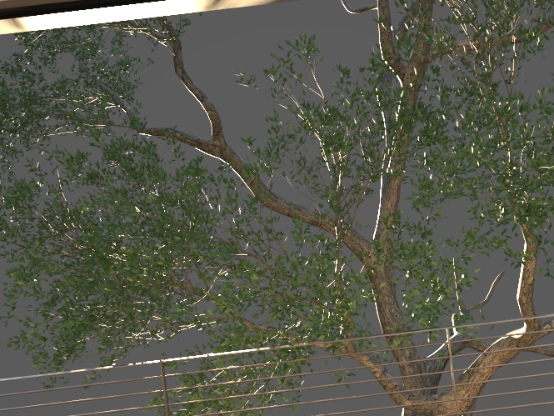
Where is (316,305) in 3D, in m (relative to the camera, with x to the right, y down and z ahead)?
(0.38, 0.93, 6.99)

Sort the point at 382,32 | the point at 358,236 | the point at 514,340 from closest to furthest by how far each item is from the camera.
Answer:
the point at 514,340, the point at 382,32, the point at 358,236

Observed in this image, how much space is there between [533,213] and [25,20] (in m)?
4.35

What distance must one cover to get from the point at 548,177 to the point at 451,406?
186 inches

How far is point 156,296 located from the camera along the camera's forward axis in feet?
31.6

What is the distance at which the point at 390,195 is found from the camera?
12189 mm

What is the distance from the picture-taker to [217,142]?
1151 cm

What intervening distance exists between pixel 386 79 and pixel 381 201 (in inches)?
110

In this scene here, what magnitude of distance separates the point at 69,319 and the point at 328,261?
131 inches

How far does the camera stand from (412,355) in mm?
12030

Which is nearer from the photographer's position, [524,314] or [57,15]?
[57,15]

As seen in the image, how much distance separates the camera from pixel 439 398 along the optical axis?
10.7m

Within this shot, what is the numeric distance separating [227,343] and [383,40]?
5654 mm

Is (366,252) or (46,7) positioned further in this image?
(366,252)

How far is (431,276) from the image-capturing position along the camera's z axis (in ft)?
23.1

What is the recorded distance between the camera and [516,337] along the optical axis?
9885 mm

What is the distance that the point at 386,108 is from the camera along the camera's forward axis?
717 cm

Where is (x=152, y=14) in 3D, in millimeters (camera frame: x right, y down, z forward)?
(-632, -996, 3985)

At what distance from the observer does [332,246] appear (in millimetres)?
7379

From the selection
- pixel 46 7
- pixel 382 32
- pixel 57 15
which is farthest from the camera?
pixel 382 32

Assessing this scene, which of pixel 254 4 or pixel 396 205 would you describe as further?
pixel 396 205

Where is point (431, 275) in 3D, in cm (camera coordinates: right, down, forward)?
(150, 66, 705)

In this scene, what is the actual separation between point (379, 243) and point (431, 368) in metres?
5.60
